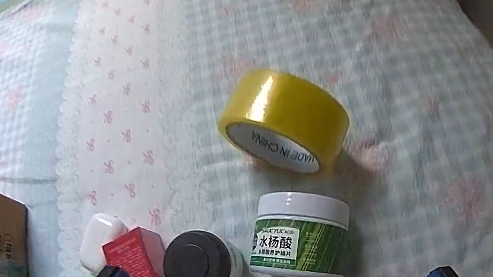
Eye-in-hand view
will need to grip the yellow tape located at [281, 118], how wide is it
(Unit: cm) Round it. Looks like 9cm.
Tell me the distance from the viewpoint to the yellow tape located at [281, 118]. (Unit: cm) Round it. Around 22cm.
